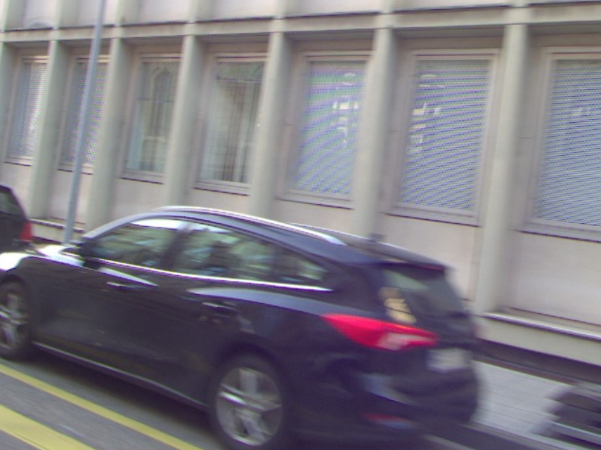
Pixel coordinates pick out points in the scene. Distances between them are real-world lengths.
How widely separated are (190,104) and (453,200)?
16.8ft

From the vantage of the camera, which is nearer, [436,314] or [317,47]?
[436,314]

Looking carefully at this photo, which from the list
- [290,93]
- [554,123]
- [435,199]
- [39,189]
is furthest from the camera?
[39,189]

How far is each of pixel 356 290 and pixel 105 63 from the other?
35.5ft

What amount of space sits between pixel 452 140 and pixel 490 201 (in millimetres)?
1192

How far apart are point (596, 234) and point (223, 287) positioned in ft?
16.2

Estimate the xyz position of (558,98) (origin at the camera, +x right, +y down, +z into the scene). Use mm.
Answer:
(3180, -1501, 8203)

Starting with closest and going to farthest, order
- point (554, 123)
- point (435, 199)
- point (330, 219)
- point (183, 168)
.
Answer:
point (554, 123), point (435, 199), point (330, 219), point (183, 168)

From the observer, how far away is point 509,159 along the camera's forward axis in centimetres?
828

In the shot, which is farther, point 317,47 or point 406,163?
point 317,47

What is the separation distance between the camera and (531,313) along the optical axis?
8173 mm

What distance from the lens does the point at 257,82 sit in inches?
446

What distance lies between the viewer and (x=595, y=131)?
25.9 ft

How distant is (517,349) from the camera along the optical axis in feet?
26.7

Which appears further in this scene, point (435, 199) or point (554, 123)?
point (435, 199)

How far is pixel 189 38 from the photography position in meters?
11.9

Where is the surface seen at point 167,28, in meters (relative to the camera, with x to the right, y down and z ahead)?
(-2.25, -3.27, 12.22)

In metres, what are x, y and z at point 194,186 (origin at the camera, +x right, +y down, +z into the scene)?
(-1.74, -0.63, 11.95)

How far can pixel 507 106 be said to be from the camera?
8.21 meters

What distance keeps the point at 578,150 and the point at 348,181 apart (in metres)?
3.35

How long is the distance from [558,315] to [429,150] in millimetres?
2726

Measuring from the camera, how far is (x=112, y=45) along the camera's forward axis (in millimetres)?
13100

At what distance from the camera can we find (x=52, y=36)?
14.3 metres
